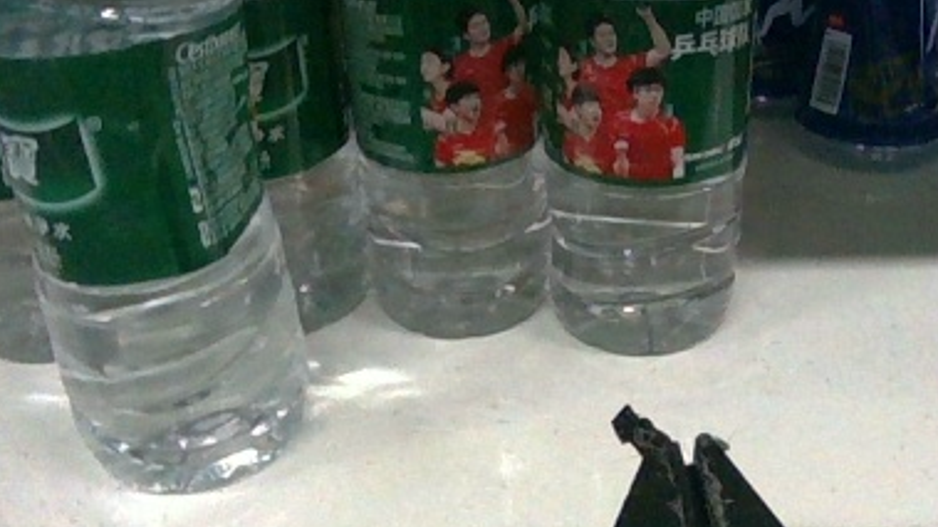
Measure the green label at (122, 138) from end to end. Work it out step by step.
Physical span ≈ 5.2 cm
Endpoints: (109, 52), (144, 279)
Span in the image = √((144 − 109)² + (279 − 52)²) = 230 px
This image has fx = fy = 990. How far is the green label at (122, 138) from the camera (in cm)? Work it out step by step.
Depth = focal length × physical span / span in the image = 990 × 5.2 / 230 = 22.4 cm
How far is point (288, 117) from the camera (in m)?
0.292
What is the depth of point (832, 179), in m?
0.433
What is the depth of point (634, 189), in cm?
28.6
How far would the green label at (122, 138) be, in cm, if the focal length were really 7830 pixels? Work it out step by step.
Depth = focal length × physical span / span in the image = 7830 × 5.2 / 230 = 177.0 cm
